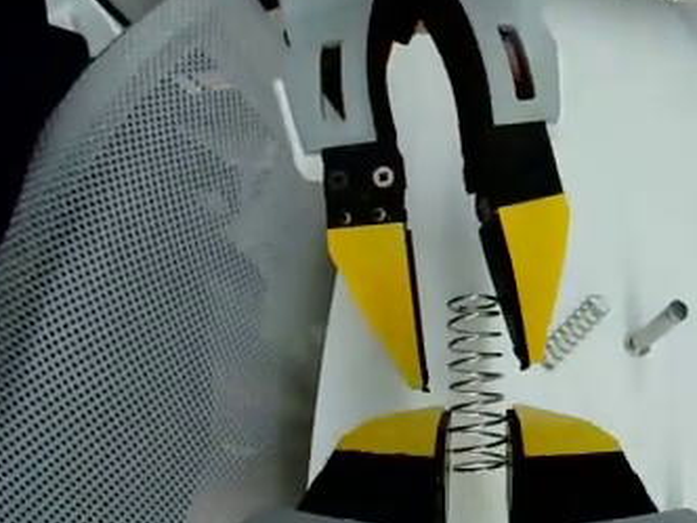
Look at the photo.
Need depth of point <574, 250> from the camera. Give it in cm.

Somewhere near 25.6 centimetres.

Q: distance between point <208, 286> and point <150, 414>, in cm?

Estimated: 7.8 centimetres.

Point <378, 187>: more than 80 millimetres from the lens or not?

Yes.

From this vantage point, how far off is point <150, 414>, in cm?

Roughly 20.1 centimetres from the viewpoint.

